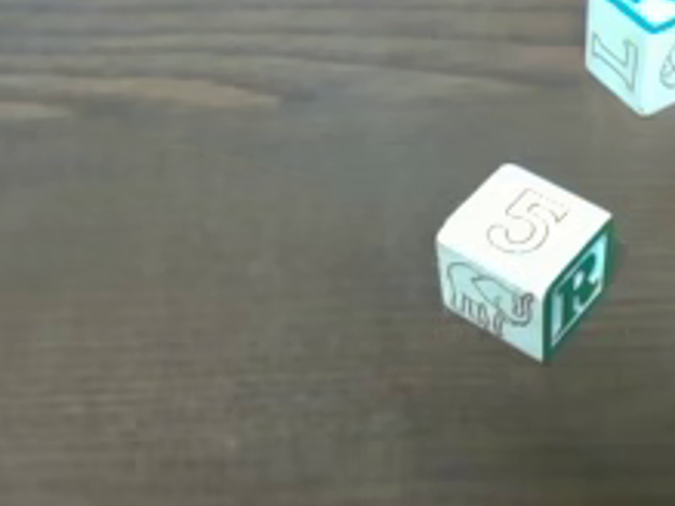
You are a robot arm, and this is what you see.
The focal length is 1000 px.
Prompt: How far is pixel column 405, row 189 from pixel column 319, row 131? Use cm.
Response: It comes to 4 cm.

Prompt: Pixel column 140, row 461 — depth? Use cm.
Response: The camera is 24 cm from pixel column 140, row 461.

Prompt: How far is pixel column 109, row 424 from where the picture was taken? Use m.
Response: Roughly 0.25 m.

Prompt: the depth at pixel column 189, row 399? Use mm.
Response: Maybe 248 mm.

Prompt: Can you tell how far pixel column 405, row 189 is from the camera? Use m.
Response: 0.28 m.

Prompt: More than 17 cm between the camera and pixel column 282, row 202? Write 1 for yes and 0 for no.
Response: 1

